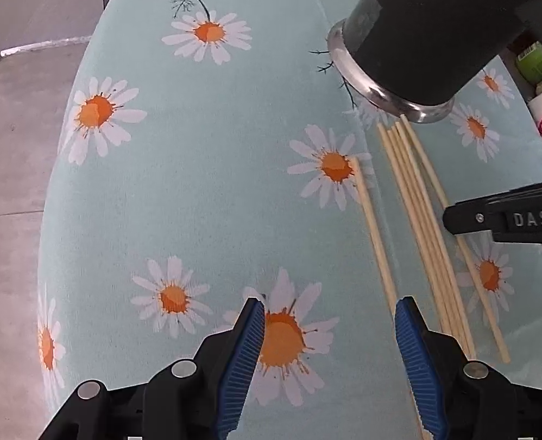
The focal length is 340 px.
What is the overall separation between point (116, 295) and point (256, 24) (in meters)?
0.21

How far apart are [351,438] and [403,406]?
1.39 inches

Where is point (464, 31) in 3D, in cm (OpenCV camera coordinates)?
(11.0, -11.5, 15.3)

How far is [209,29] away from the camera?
0.21 m

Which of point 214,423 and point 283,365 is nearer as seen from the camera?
point 214,423

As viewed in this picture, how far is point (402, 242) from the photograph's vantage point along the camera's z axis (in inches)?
7.48

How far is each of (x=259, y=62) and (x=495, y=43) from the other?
6.25 inches

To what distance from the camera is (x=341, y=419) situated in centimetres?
14.7

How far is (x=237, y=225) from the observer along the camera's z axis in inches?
6.73

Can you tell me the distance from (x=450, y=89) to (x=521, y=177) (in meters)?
0.12

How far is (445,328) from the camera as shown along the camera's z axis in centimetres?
17.5

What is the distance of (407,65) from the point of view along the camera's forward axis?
19.3cm

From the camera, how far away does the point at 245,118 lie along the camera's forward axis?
0.19 m

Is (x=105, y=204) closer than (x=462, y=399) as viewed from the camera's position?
No

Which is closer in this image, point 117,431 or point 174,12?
point 117,431

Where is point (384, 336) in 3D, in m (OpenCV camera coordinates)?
(0.060, 0.064, 0.167)

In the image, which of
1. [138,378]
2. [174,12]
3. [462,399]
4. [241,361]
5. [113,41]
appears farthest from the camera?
[174,12]

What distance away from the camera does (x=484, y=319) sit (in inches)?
7.30

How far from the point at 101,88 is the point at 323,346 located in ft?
0.65

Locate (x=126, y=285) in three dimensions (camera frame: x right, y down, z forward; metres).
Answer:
(-0.070, 0.030, 0.148)

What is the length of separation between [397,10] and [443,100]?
0.09m

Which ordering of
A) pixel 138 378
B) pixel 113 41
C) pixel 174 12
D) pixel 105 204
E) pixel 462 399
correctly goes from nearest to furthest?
pixel 462 399
pixel 138 378
pixel 105 204
pixel 113 41
pixel 174 12

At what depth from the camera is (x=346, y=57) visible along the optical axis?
8.81 inches
